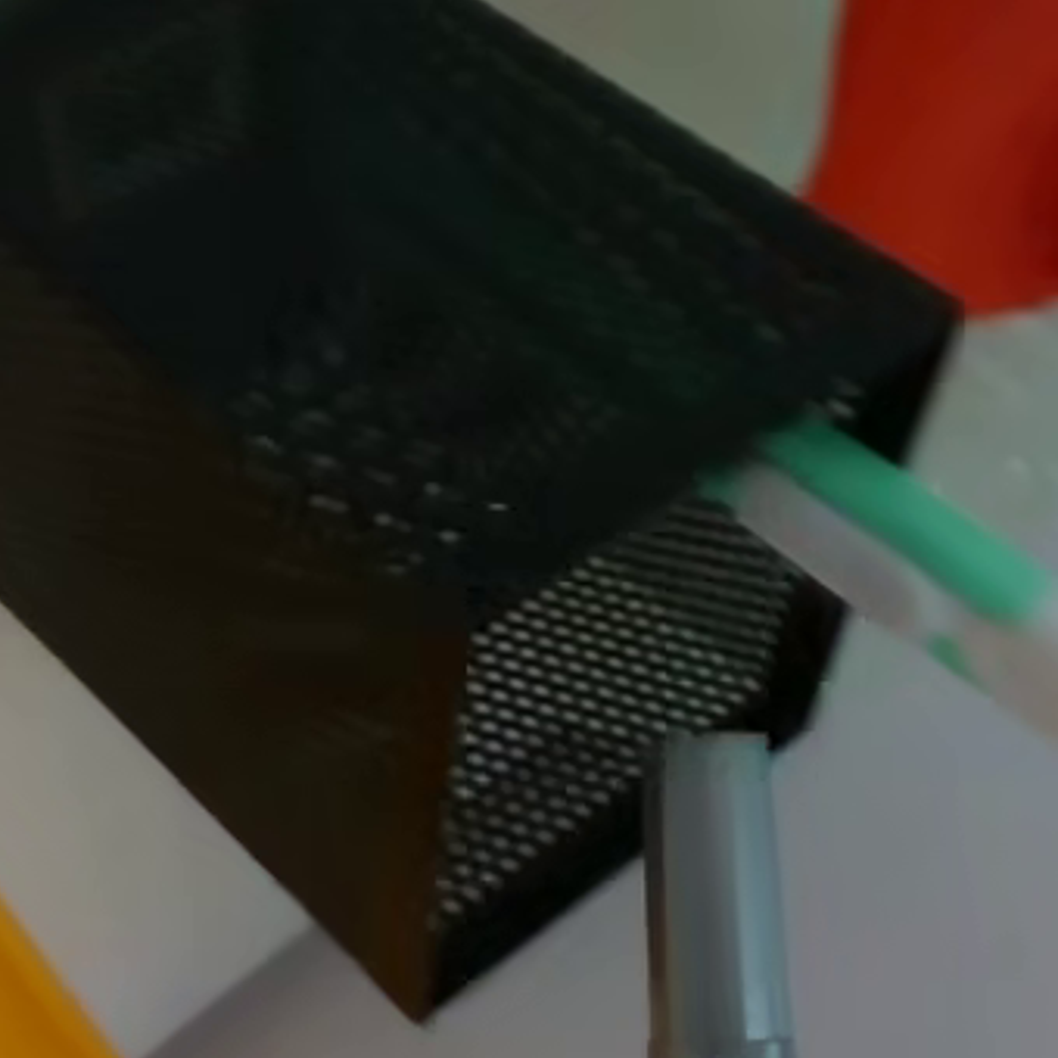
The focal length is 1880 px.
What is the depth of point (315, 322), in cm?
19.3
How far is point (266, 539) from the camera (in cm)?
18.7
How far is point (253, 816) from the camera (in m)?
0.22
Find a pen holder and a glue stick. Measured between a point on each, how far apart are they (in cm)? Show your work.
Pen holder: pixel (300, 449), depth ≈ 18.2 cm
Glue stick: pixel (956, 595), depth ≈ 20.2 cm
Offset across the image ≈ 7.1 cm
Depth offset = 20.2 − 18.2 = 2.0 cm
Straight-line distance = √(offset across the image² + depth offset²) = √(7.1² + 2.0²) = 7.4 cm
